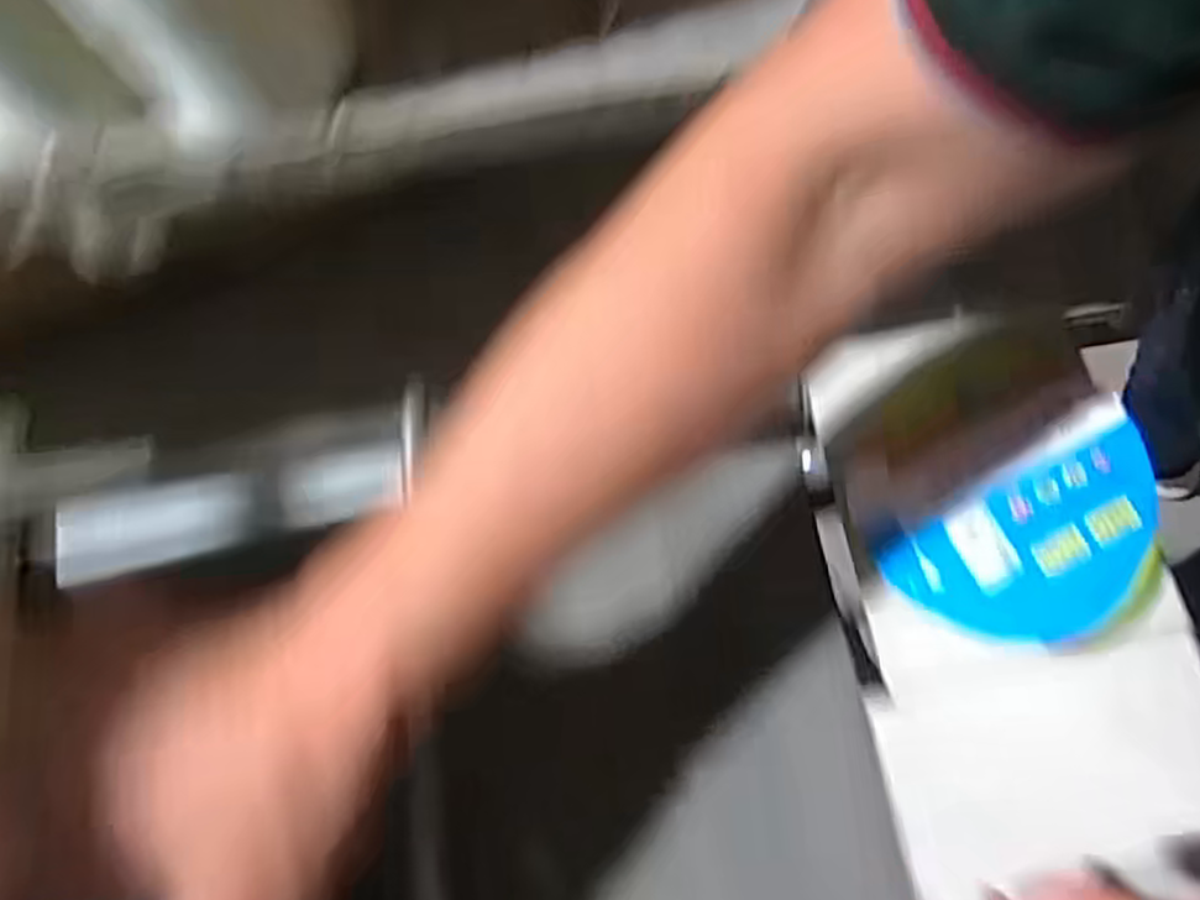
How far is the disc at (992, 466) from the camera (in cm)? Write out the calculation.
Edges: (839, 491), (1157, 491)
Physical size ≈ 14.2 cm
Apparent size = 1157 - 839 = 318 px
Focal length ≈ 980 px
Distance = focal length * physical size / apparent size = 980 * 14.2 / 318 = 43.8 cm
